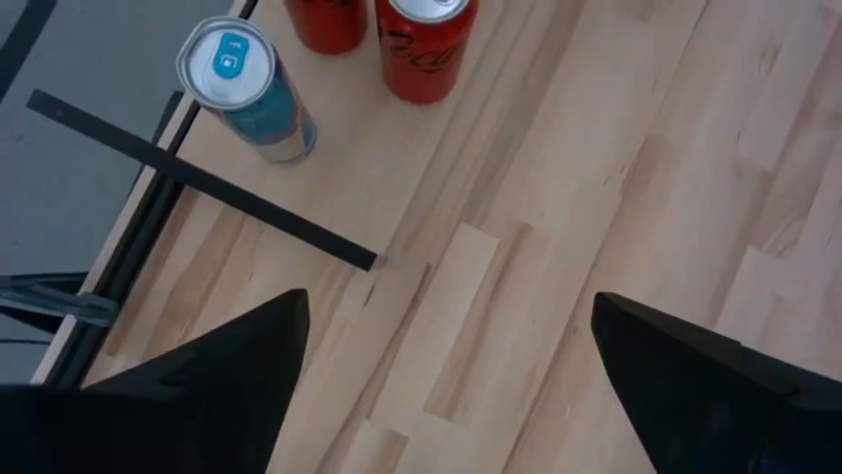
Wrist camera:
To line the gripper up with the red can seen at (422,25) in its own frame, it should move 1 cm to the left and 9 cm up.
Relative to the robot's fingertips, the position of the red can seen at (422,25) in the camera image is higher.
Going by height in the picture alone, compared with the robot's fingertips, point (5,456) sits lower.
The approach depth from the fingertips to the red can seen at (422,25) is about 18 cm.
